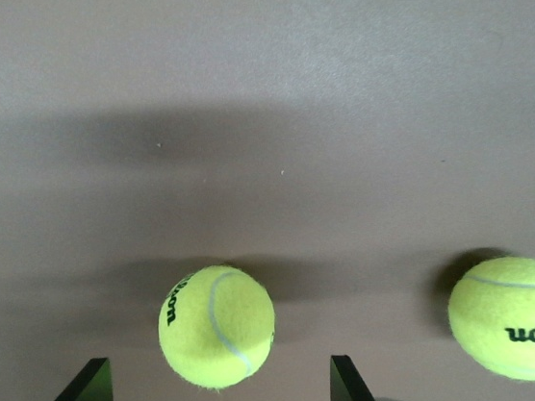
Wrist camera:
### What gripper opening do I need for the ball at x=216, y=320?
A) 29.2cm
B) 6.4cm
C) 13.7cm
B) 6.4cm

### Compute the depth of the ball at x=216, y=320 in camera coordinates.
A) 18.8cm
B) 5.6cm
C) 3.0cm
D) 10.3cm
A) 18.8cm

